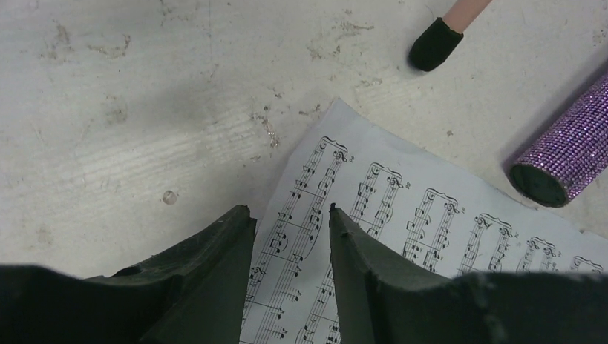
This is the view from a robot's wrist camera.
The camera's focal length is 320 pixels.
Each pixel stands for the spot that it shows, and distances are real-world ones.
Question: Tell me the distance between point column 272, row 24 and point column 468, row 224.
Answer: The straight-line distance between point column 272, row 24 and point column 468, row 224 is 168 mm.

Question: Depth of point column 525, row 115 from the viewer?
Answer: Seen from the camera, point column 525, row 115 lies at a depth of 214 mm.

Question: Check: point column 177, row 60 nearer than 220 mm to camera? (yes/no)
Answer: Yes

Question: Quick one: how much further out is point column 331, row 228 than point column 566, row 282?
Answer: Relative to the camera, point column 331, row 228 is deeper than point column 566, row 282 by 106 mm.

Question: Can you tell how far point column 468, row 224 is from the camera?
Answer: The camera's distance to point column 468, row 224 comes out to 203 mm.

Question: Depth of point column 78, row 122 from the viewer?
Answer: The range from the camera to point column 78, row 122 is 151 mm.

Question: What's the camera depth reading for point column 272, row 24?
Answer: The depth at point column 272, row 24 is 173 mm.

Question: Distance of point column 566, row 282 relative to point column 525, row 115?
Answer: Measured in 3D, the distance from point column 525, row 115 to point column 566, row 282 is 224 mm.

